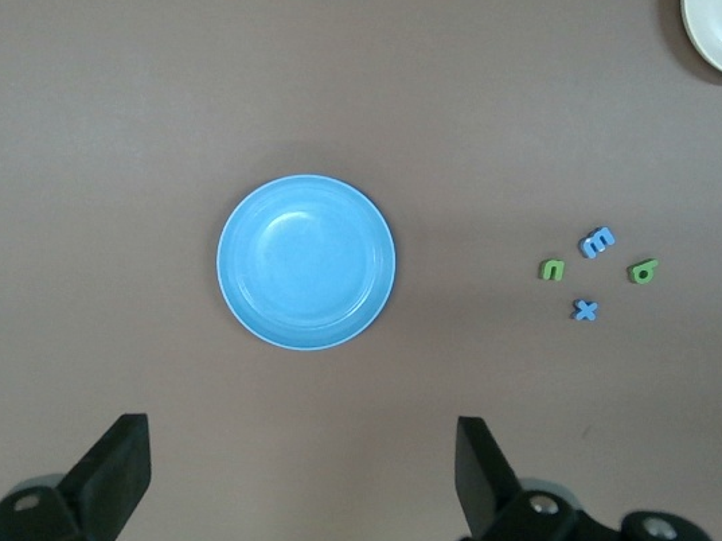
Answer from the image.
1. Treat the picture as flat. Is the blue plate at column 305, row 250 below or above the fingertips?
above
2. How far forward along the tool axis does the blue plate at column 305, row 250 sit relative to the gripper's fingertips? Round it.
44 cm
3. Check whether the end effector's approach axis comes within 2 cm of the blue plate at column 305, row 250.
no
